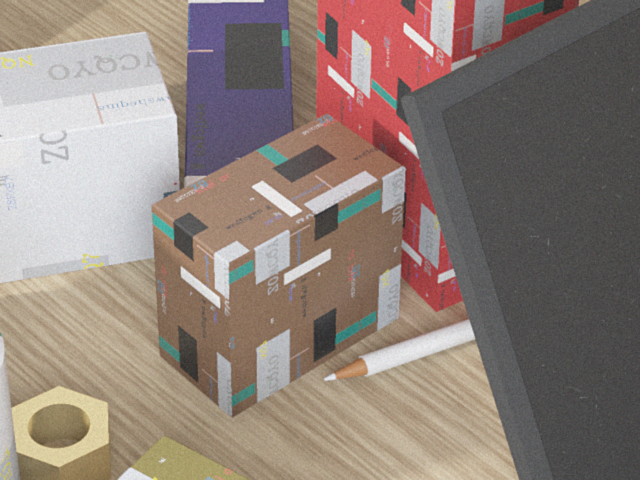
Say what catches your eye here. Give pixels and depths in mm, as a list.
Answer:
- nut (59, 423): 843 mm

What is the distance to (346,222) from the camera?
2.765 ft

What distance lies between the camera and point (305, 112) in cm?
101.7

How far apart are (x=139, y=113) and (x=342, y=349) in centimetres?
13.1

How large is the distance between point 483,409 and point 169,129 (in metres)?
0.177

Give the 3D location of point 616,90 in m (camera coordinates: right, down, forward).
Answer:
(0.108, -0.054, 0.764)

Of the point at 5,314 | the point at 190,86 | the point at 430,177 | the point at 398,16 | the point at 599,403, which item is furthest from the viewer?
the point at 190,86

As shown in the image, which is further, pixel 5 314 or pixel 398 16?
pixel 5 314

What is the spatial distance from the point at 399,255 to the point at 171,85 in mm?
202

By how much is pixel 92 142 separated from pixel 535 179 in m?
0.222

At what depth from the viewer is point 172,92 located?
1028 millimetres

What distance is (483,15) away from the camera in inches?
32.13

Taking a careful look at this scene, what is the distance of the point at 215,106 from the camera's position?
955mm

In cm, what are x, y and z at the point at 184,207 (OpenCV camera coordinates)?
(-5.3, -1.3, 83.0)

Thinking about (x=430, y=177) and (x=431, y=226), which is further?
(x=431, y=226)

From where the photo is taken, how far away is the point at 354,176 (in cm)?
84.5

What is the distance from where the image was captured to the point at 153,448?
0.747 m

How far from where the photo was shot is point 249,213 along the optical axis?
2.714 ft
